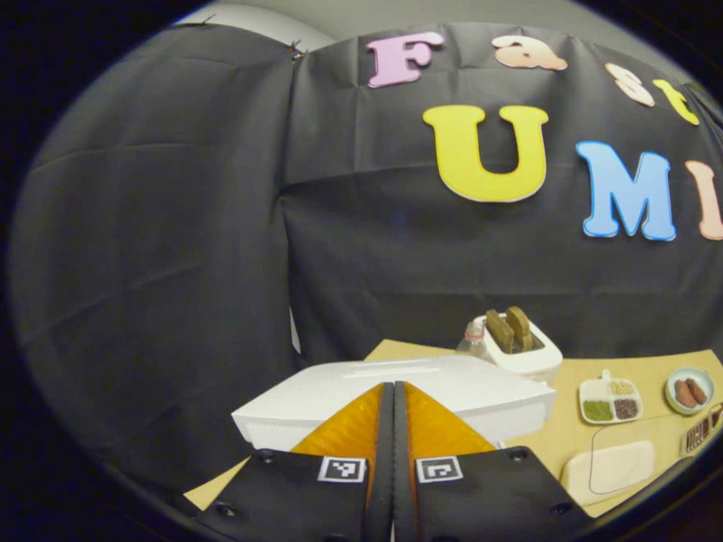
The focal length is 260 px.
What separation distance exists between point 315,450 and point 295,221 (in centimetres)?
87.6

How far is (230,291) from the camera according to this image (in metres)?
0.704

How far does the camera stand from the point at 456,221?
2.150ft

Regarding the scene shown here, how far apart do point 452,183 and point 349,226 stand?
0.343m

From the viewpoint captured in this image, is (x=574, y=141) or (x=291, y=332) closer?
(x=574, y=141)

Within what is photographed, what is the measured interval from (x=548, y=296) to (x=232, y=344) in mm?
935

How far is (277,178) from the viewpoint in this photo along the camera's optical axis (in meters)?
0.846

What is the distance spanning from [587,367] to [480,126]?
0.820 meters

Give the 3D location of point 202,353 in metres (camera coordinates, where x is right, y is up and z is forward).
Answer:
(-0.464, -0.259, 0.605)

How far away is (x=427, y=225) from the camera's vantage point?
0.693m

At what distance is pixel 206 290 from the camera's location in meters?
0.642

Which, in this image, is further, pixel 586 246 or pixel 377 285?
pixel 377 285

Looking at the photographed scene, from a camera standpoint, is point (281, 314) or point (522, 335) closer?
point (522, 335)

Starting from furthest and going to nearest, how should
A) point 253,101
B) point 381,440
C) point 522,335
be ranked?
point 253,101 → point 522,335 → point 381,440

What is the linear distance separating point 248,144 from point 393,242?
0.628m

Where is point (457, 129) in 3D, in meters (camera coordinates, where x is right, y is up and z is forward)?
(0.253, 0.456, 0.590)

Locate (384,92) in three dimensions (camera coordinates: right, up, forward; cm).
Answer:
(5.0, 66.3, 65.6)

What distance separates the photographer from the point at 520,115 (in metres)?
0.493

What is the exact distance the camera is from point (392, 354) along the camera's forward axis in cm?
72.2

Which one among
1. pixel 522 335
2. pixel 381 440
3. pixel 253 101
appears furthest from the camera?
pixel 253 101

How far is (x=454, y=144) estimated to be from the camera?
606mm

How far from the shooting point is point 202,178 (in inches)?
24.19

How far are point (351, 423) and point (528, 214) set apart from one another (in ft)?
2.252
